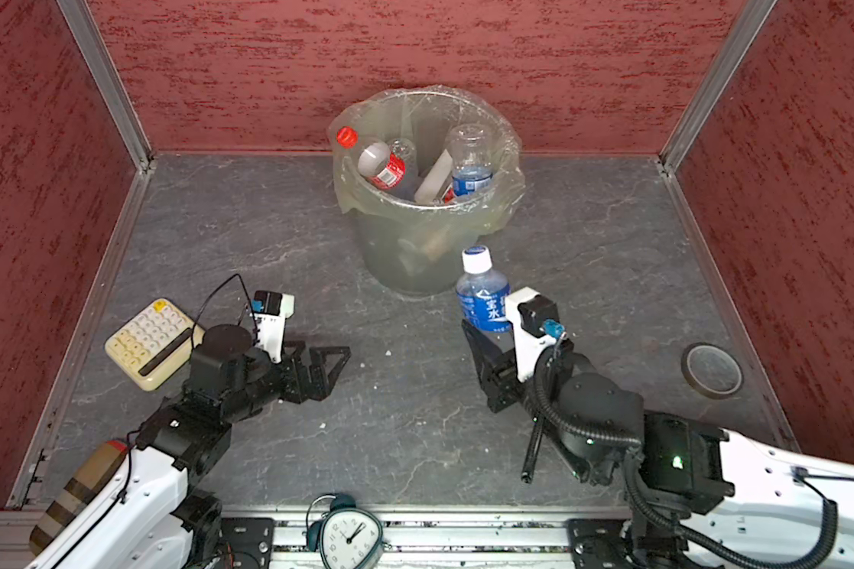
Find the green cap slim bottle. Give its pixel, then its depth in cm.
(436, 175), 95.0 cm
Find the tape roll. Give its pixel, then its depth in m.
(709, 367), 0.931 m
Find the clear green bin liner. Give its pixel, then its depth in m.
(433, 153), 0.967 m
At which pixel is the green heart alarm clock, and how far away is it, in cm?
(348, 538), 73.0 cm
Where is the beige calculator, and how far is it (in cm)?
(152, 347), 92.4 cm
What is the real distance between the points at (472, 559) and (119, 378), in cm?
61.6
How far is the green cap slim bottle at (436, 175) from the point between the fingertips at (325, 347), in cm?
34.2
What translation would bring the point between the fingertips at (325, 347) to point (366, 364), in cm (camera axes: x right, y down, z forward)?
5.8, 5.6, 11.1
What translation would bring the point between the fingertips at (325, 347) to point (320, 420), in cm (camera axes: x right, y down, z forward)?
-1.3, 12.7, 5.1
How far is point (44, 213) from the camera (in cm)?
91.7
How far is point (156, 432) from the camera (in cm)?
60.0
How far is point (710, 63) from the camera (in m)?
1.077
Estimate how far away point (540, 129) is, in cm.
121.4
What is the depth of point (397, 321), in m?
0.986
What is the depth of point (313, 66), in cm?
108.2
